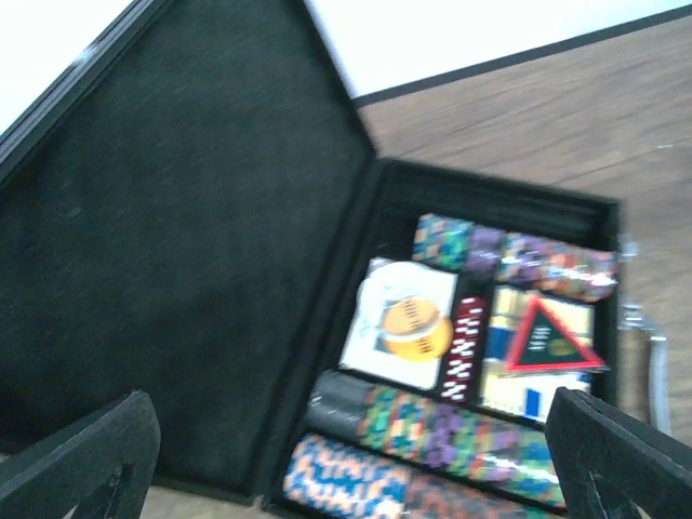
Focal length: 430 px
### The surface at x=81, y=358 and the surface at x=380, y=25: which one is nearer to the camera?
The surface at x=81, y=358.

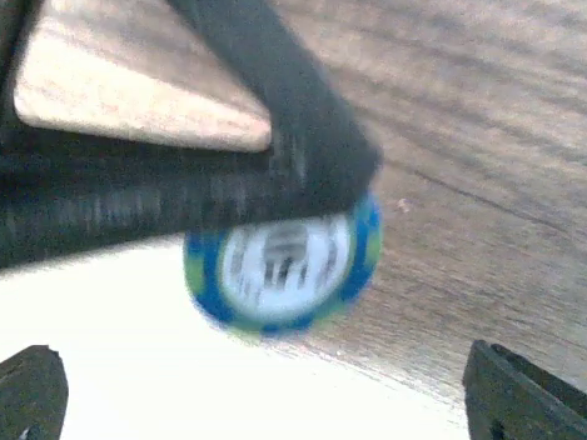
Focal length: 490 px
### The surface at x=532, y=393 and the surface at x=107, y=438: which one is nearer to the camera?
The surface at x=532, y=393.

